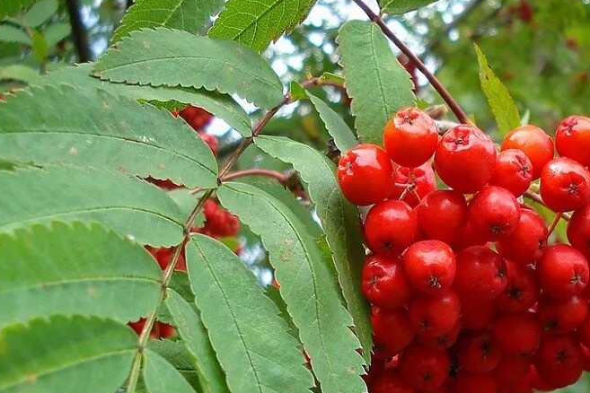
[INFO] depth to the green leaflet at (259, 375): 20.3 centimeters
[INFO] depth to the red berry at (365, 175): 22.8 centimeters
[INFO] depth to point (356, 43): 24.9 centimeters
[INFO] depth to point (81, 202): 19.7 centimeters
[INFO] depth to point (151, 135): 22.1 centimeters
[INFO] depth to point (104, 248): 19.2 centimeters
